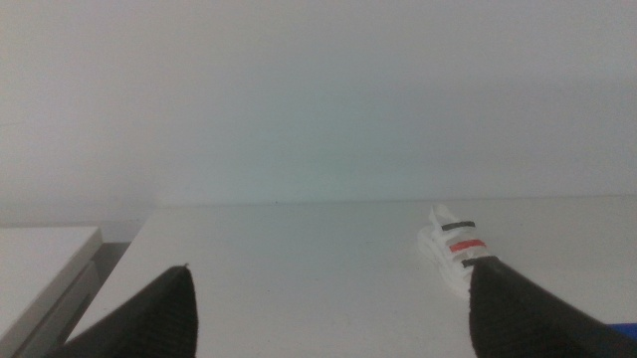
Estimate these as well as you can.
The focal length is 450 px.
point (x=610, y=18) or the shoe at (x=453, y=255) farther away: point (x=610, y=18)
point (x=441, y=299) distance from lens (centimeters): 44
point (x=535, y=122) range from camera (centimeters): 63
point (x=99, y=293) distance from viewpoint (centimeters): 46
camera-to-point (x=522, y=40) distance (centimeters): 58
